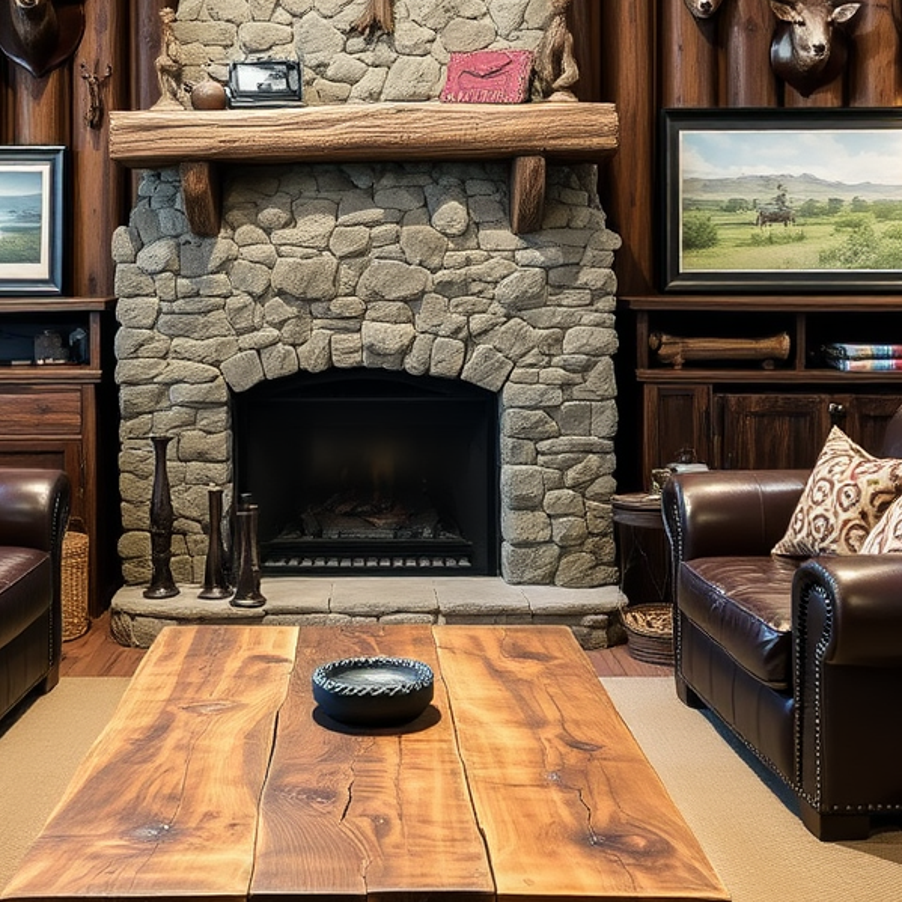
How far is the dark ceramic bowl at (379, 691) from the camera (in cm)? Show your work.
Endpoints: (312, 691), (433, 691)
Real size ≈ 24.9 cm
Apparent size = 433 - 312 = 121 px
Focal length ≈ 1310 px
Distance from the camera = focal length * real size / apparent size = 1310 * 24.9 / 121 = 269.6 cm
